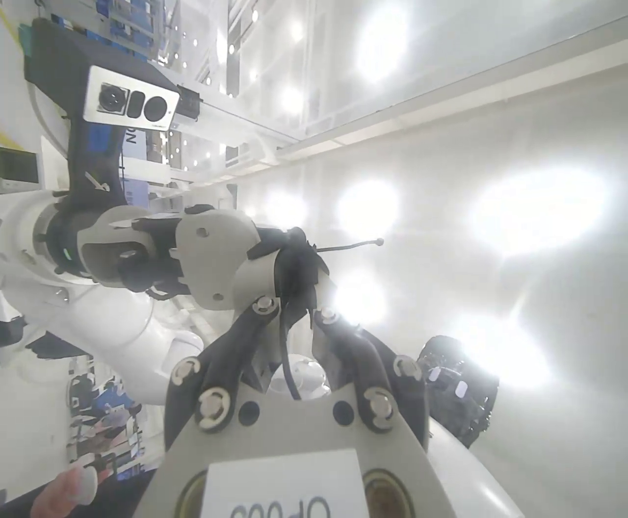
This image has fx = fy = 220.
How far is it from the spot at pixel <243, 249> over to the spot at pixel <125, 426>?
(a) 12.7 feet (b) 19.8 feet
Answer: b
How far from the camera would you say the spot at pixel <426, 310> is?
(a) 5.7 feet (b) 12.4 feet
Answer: b
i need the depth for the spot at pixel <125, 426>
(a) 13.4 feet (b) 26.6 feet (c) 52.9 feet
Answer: a
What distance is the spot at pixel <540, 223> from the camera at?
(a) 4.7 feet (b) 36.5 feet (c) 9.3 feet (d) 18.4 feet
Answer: c
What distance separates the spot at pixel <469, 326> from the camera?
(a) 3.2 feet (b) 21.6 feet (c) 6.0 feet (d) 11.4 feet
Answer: d
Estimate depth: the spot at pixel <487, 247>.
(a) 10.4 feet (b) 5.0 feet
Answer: a
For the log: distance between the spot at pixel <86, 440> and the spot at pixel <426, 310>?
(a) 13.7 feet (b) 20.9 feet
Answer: b
